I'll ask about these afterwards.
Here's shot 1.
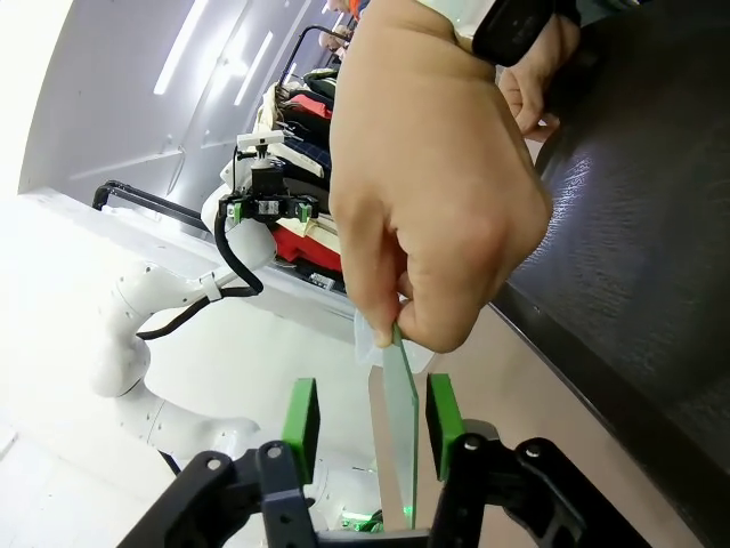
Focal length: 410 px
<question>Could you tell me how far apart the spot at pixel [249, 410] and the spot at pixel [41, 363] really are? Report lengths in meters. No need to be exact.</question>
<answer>1.3 m</answer>
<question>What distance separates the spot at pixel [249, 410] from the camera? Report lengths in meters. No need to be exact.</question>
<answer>1.9 m</answer>
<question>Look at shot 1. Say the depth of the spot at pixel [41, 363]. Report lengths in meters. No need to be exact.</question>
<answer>1.8 m</answer>
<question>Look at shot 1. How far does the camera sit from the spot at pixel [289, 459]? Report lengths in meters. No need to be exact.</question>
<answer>0.1 m</answer>
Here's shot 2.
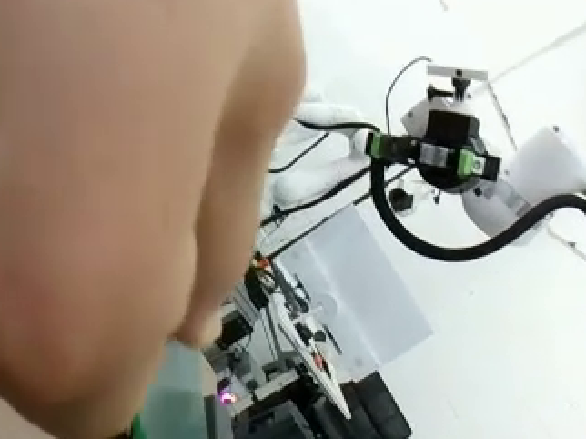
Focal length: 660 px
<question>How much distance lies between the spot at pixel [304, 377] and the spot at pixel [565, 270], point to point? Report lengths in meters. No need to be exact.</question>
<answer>2.5 m</answer>
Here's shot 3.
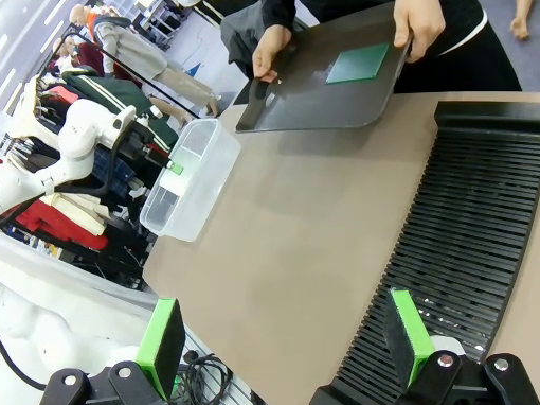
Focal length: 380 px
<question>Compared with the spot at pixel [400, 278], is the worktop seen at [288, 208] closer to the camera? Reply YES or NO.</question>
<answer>NO</answer>
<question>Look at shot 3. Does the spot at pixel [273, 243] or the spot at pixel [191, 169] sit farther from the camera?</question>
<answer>the spot at pixel [191, 169]</answer>
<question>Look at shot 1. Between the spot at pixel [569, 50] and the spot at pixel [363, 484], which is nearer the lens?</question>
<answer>the spot at pixel [569, 50]</answer>
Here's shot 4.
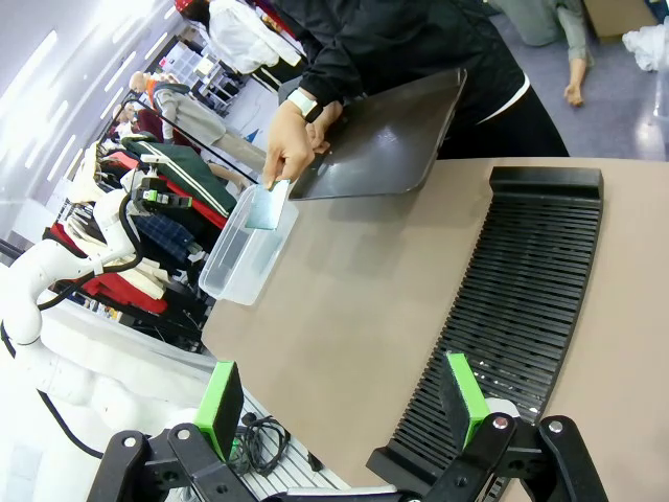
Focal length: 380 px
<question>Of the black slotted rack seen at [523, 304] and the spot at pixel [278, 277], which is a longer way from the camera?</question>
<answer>the spot at pixel [278, 277]</answer>
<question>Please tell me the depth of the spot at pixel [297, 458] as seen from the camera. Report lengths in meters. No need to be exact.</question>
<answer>0.8 m</answer>
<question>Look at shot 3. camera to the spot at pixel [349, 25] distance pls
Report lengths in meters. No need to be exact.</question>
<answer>0.7 m</answer>
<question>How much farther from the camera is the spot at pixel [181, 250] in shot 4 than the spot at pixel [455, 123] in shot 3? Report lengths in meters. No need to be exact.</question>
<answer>1.5 m</answer>
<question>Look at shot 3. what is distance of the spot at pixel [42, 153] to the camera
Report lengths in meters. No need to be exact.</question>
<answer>1.8 m</answer>
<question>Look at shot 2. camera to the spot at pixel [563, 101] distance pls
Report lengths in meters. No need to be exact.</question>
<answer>4.3 m</answer>
